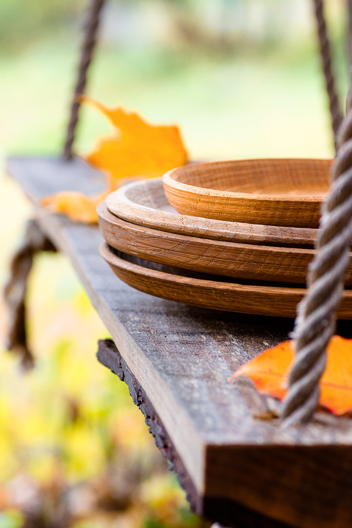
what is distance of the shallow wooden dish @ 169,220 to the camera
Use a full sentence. From where the picture was taken, the shallow wooden dish @ 169,220 is about 67.8 centimetres away.
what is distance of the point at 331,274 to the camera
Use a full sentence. From where the picture was taken, the point at 331,274 is about 53.5 centimetres away.
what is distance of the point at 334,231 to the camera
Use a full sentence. From where the picture was taken, the point at 334,231 is about 53.5 centimetres away.
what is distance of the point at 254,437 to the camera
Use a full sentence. From where the picture was taken, the point at 254,437 is about 53.6 centimetres away.
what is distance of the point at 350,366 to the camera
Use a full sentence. From where the picture was taken, the point at 350,366 is about 59.7 centimetres away.
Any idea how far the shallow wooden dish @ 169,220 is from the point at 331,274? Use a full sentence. Measured point to point, the shallow wooden dish @ 169,220 and the point at 331,274 are 18.2 centimetres apart.
